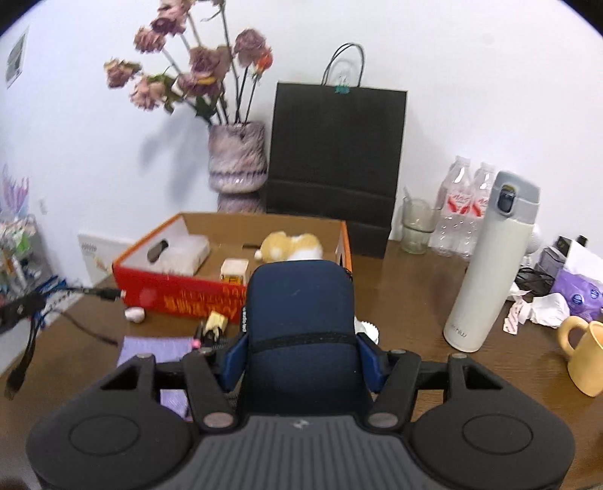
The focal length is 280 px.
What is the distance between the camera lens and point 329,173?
0.50 m

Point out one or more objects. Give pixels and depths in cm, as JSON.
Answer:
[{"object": "cardboard box", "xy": [264, 226], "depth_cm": 51.4}]

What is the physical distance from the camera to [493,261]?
25.7 cm

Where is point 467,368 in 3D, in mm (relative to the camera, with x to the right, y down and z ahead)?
(55, 33, 78)

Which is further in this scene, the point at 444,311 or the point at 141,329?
the point at 444,311

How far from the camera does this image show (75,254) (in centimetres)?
104.4

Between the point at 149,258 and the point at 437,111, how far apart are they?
2.032ft

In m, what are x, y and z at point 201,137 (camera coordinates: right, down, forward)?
(-0.260, -0.344, 0.635)

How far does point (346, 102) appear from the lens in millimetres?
434

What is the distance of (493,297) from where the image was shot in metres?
0.27

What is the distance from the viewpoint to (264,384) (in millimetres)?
105

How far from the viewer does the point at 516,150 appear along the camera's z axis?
44.1 centimetres

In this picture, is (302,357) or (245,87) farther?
(245,87)

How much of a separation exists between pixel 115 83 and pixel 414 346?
73.4 centimetres

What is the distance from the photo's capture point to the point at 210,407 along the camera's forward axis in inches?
2.37

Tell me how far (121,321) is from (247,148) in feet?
1.28

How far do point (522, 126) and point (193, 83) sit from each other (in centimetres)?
66.9

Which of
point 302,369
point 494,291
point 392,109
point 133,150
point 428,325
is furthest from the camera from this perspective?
point 133,150
